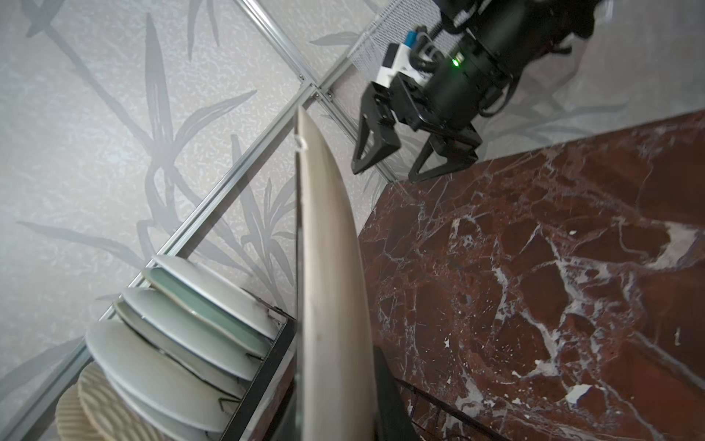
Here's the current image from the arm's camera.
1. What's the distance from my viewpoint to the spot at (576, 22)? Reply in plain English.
Roughly 16.9 cm.
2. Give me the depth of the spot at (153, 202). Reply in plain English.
Roughly 54.0 cm from the viewpoint.
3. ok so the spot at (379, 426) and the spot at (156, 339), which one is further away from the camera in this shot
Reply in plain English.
The spot at (156, 339).
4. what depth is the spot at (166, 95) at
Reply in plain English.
Close to 55.8 cm.
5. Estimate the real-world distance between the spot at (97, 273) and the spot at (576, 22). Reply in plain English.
Roughly 76.2 cm.
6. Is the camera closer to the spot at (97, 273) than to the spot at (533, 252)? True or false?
false
